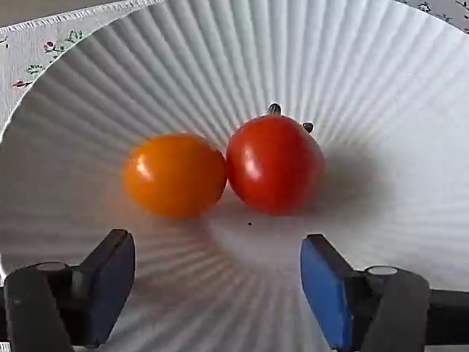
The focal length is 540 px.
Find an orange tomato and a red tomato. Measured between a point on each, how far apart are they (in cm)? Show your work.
Orange tomato: at (175, 176), depth ~ 18.0 cm
Red tomato: at (275, 162), depth ~ 18.2 cm
Gap across the image ~ 3.4 cm
Depth gap = 18.2 - 18.0 = 0.2 cm
Distance = sqrt(gap across the image**2 + depth gap**2) = sqrt(3.4**2 + 0.2**2) = 3.4 cm
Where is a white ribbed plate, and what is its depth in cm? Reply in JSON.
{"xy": [404, 100], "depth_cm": 22.5}
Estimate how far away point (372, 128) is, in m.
0.224
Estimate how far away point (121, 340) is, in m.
0.138
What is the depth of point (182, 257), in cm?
18.2
